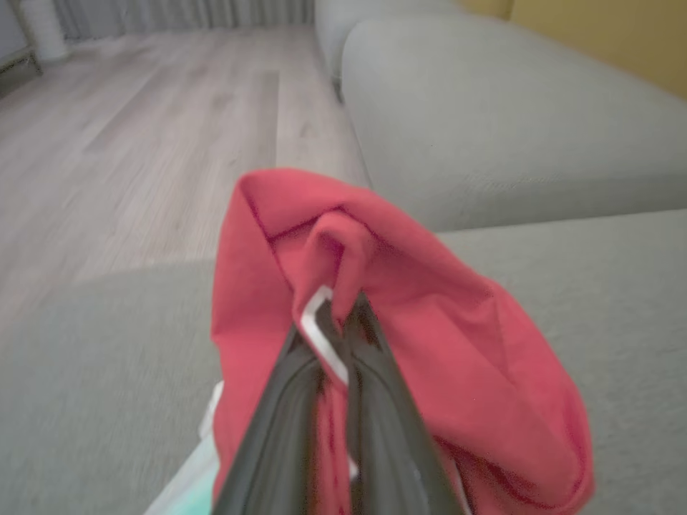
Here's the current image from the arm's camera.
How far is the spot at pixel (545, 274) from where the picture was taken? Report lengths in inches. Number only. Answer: 10.8
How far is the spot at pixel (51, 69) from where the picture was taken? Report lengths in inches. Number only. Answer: 83.9
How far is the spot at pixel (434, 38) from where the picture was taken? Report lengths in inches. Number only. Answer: 35.2
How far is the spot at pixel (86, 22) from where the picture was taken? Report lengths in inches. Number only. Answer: 106.9
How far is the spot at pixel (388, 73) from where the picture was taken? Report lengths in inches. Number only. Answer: 31.8
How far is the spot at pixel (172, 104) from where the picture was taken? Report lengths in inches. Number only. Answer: 63.5
